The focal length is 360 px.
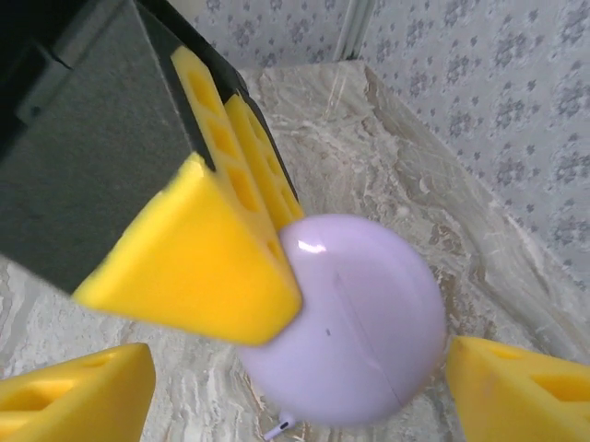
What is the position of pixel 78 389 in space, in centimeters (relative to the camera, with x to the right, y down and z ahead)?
(-4.1, 3.2, 6.8)

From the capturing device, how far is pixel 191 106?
0.067 metres

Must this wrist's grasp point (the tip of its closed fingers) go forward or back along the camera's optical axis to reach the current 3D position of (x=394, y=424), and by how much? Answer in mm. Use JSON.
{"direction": "forward", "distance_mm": 236}

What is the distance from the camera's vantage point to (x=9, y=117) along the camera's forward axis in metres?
0.068

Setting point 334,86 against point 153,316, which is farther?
point 334,86

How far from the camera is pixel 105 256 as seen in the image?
64 mm

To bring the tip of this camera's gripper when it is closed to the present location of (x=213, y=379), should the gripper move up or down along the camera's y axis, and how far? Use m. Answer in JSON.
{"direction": "down", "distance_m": 0.108}

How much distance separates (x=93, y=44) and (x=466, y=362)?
103mm

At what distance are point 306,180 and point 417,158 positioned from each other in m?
0.200

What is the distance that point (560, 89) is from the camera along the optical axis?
46.0 cm

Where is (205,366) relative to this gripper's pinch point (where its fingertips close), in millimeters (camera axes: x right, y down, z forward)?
(-84, 98, 235)

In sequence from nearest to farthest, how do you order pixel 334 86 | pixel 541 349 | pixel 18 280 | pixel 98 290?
pixel 98 290 → pixel 18 280 → pixel 541 349 → pixel 334 86

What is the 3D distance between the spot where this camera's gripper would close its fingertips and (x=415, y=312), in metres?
0.034

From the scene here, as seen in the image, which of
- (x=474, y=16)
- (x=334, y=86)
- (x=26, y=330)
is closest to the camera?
(x=26, y=330)

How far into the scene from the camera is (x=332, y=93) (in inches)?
25.42

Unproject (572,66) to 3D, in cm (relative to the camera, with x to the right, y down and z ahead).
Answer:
(34.3, -19.2, 44.3)

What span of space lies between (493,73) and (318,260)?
58.4cm

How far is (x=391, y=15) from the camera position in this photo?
0.673m

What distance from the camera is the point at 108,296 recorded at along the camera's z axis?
65 mm

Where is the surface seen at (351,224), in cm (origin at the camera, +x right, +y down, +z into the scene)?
(1.2, 0.1, 8.0)

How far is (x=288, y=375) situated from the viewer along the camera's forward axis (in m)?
0.078

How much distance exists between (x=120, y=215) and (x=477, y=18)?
0.632 meters

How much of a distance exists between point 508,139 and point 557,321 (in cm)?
26.5

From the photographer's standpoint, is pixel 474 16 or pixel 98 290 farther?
pixel 474 16

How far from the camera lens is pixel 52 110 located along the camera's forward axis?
0.066 meters

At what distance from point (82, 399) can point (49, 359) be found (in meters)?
0.311

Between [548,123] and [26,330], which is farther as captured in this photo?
[548,123]
